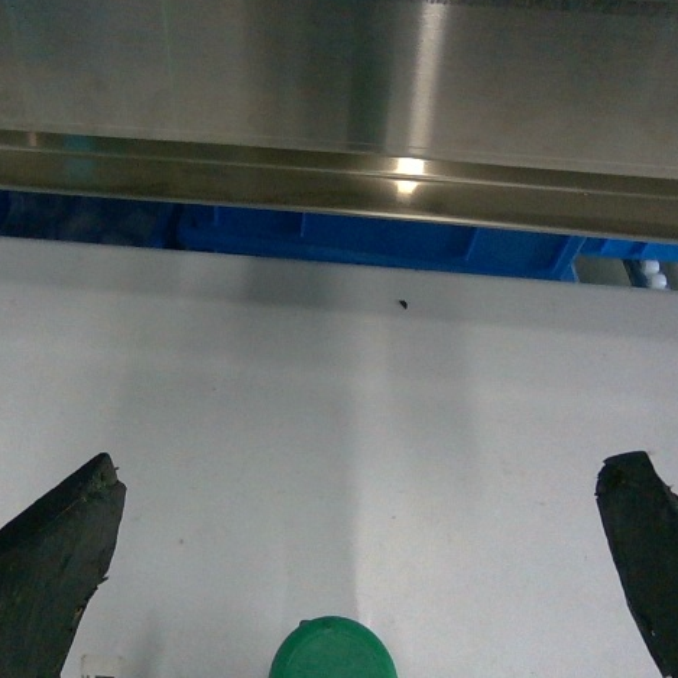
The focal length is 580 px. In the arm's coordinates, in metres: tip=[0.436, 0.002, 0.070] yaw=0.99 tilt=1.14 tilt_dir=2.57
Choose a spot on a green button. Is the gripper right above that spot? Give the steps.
Green button: pixel (328, 648)
Spot straight below the gripper: (332, 631)
Error right in the picture ≈ -0.003 m
Error up in the picture ≈ -0.017 m
Picture right, in the arm's axes = (cos(yaw), sin(yaw)) = (cos(0.99), sin(0.99)) = (0.549, 0.836)
Picture up, in the arm's axes = (-sin(yaw), cos(yaw)) = (-0.836, 0.549)
Move = error right × picture right + error up × picture up = -0.003 × (0.549, 0.836) + (-0.017) × (-0.836, 0.549) = (0.013, -0.012) m
New position = tip + move = (0.436, 0.002) + (0.013, -0.012) = (0.449, -0.010) m
Length of the move = √(0.013² + (-0.012)²) = 0.018 m
Lined up (within 0.02 m)? 0.018 < 0.02, so yes
